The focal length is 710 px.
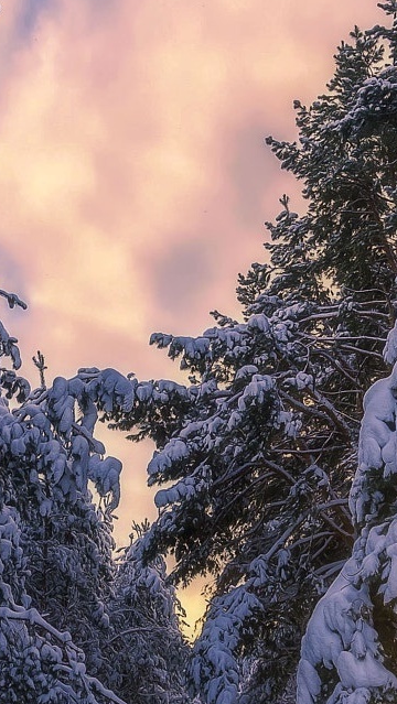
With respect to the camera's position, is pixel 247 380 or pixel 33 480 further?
pixel 247 380

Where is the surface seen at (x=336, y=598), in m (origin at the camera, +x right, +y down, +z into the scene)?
(1.16, 2.10, 6.04)

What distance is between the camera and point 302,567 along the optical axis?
1197 cm

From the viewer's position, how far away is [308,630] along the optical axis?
20.2ft

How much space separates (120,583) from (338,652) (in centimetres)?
1445

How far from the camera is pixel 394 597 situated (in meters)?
5.62

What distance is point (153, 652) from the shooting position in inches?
822

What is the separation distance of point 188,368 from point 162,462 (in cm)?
143

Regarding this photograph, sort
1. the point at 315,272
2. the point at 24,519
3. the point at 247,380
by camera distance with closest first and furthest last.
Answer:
the point at 247,380, the point at 24,519, the point at 315,272

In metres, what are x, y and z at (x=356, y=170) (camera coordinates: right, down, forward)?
(2.50, -2.89, 11.92)

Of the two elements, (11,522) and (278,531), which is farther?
(278,531)

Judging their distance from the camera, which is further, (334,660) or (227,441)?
(227,441)

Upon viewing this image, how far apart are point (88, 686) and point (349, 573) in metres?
4.72

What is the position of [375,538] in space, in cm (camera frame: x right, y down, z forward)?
(144, 155, 595)

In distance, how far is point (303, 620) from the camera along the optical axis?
38.4 feet

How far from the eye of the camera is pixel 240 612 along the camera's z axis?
11.0 metres

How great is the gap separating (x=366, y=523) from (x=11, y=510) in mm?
5286

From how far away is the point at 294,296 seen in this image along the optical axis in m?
13.4

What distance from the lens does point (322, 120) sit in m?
14.7

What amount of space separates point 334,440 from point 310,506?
4.10ft

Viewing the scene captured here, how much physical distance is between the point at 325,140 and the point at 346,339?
11.8ft

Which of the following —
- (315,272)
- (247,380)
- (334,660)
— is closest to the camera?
(334,660)

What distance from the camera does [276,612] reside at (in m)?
11.7
